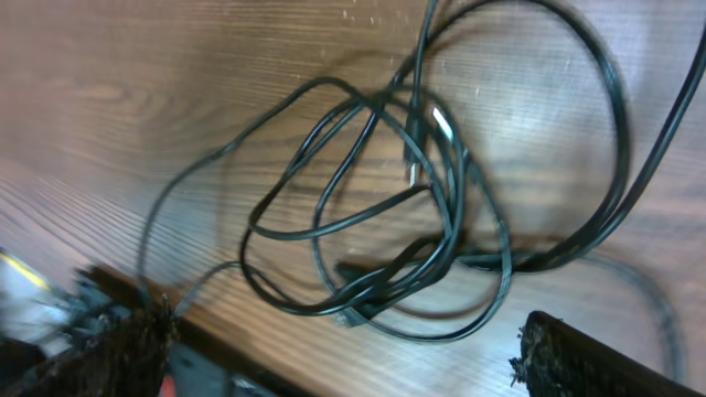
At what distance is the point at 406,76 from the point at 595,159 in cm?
10.8

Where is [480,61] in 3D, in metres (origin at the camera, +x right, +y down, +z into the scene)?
(0.071, -0.073, 0.192)

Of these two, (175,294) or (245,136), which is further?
(175,294)

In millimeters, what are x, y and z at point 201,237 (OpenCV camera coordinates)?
(-132, 36, 318)

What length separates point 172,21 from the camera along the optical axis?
0.303 m

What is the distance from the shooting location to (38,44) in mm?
418

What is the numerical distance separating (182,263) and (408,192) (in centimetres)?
23.6

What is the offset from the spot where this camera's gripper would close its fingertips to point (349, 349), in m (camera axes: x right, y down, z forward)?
(0.000, 0.074, 0.160)

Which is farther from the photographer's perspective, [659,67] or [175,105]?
[175,105]

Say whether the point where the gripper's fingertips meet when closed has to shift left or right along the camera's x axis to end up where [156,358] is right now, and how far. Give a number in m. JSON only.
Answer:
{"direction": "left", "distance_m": 0.047}

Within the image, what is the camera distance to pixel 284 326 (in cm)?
28.2

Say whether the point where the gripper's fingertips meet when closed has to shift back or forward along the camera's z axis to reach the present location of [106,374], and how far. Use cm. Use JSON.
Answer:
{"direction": "back", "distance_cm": 2.6}

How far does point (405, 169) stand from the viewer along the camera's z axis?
21.9cm

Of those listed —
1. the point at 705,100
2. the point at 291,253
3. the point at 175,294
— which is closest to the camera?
the point at 705,100

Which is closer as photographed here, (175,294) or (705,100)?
(705,100)

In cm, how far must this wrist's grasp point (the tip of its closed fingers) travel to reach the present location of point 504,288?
13.3

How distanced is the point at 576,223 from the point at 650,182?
1.39 inches

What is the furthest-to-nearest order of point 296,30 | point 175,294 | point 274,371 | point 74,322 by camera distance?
1. point 74,322
2. point 175,294
3. point 274,371
4. point 296,30

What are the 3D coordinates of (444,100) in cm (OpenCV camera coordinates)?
(5.4, -5.5, 20.4)

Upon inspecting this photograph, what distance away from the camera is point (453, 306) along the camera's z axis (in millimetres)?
215

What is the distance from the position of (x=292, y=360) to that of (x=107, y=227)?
0.872 feet

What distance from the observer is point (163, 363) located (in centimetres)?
9.0

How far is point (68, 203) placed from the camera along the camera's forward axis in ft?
1.405

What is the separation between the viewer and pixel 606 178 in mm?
171

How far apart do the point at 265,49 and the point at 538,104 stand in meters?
0.186

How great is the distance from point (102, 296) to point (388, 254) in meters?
0.316

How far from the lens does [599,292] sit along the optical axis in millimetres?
178
